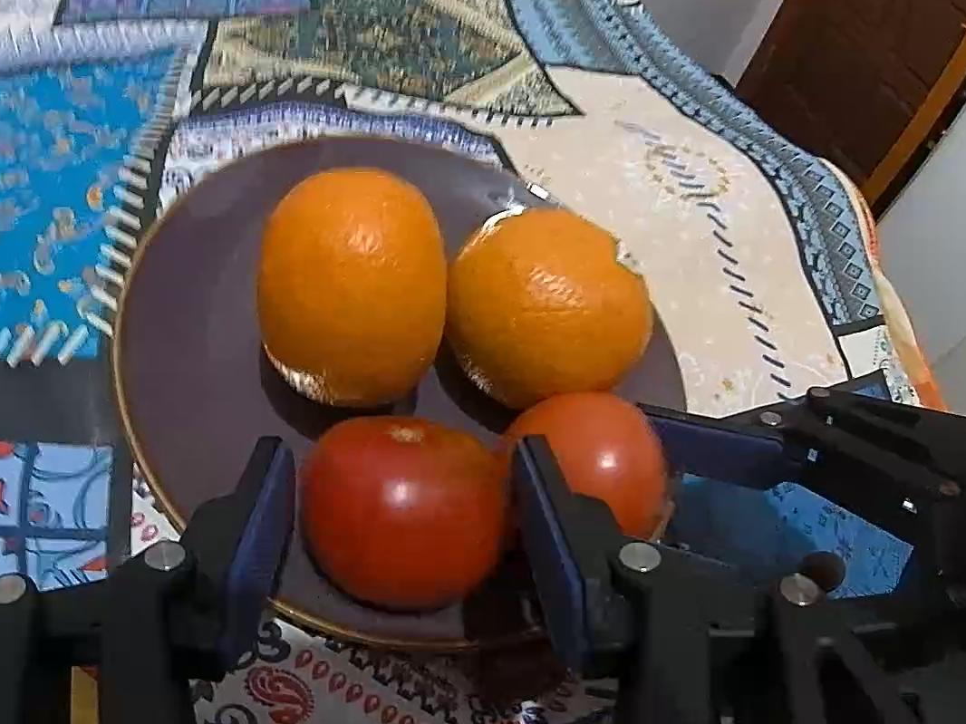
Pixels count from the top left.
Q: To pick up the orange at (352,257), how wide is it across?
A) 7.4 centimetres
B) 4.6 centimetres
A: B
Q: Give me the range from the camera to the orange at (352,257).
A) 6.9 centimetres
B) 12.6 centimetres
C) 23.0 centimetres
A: B
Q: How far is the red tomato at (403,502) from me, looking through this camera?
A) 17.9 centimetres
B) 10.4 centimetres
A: B
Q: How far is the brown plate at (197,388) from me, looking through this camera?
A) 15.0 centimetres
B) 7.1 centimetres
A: A
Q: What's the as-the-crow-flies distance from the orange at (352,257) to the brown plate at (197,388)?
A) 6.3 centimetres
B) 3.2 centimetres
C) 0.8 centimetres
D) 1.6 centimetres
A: A
